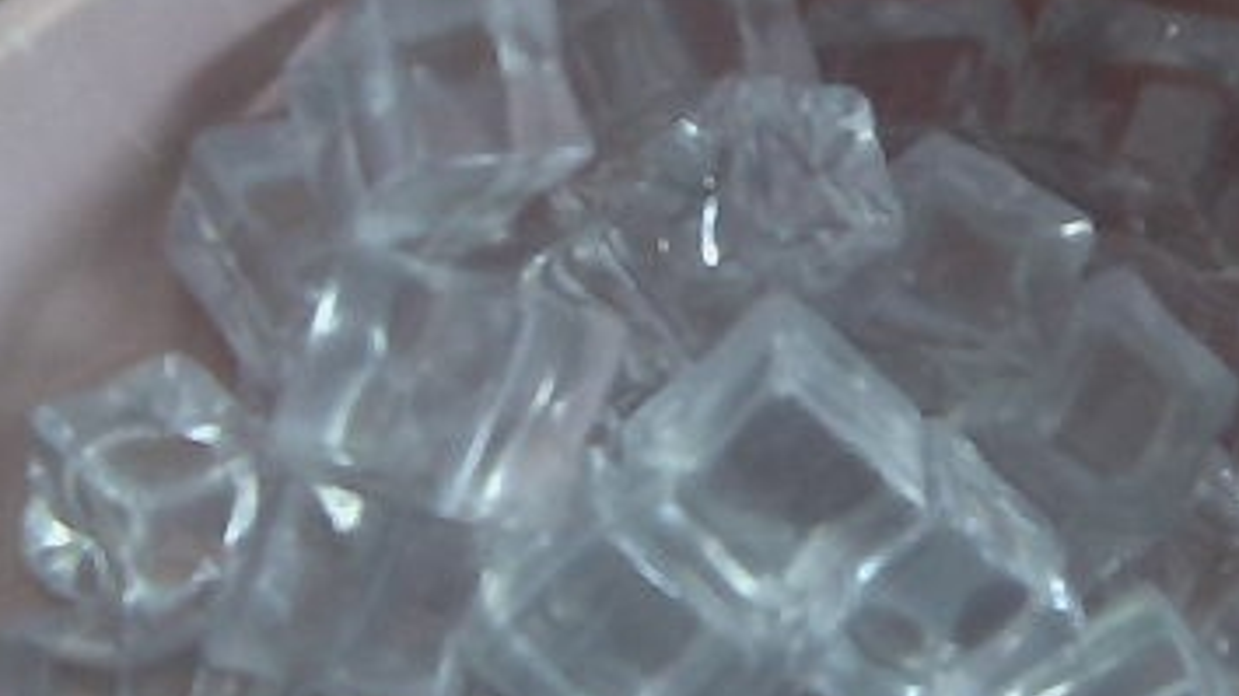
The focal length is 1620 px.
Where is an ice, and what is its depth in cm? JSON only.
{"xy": [145, 459], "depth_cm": 16.9}
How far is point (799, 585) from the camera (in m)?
0.164
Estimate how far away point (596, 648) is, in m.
0.163
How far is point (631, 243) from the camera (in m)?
0.163
